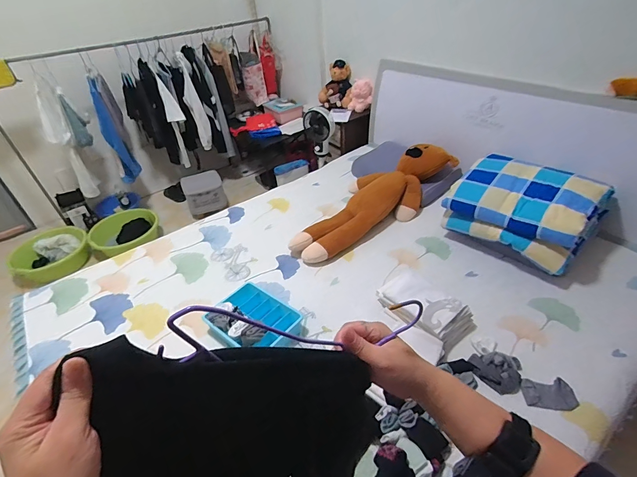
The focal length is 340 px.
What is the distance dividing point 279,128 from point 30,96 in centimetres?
156.9

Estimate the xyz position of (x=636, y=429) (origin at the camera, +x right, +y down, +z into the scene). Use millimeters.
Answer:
(1337, 803, 1445)

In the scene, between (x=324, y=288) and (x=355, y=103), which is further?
(x=355, y=103)

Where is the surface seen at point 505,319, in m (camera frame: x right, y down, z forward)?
(0.666, 0.290, 1.228)

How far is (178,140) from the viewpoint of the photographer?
250.7 cm

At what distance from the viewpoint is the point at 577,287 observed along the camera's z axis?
4.208 feet

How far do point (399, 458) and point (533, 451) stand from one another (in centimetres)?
62.9

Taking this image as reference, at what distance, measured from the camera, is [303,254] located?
154.7 cm

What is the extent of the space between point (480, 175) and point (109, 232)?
2286 millimetres

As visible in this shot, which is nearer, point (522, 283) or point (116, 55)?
point (522, 283)

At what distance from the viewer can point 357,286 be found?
4.746ft

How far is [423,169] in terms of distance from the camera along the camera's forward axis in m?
1.80

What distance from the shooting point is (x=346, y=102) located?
2344mm

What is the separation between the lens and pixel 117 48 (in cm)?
223.6

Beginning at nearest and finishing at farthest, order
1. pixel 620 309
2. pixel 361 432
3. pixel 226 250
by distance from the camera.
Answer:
pixel 361 432, pixel 620 309, pixel 226 250

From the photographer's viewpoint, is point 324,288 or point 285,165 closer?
point 324,288

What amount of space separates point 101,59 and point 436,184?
2234 millimetres

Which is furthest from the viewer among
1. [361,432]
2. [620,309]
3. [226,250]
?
[226,250]

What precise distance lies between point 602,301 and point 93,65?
292.7 cm

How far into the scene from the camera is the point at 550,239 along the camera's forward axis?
1247mm

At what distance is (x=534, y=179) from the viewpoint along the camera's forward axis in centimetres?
137.0

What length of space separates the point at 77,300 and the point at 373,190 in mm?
1408

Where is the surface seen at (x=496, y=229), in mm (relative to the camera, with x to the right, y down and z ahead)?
(712, -36, 1374)
